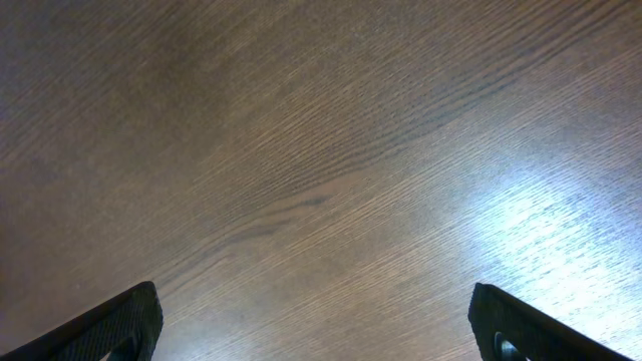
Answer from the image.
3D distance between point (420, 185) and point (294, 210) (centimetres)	11
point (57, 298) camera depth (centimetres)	32
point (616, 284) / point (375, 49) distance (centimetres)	27
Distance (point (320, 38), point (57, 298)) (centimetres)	35
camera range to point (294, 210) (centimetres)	27
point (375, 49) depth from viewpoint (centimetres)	24
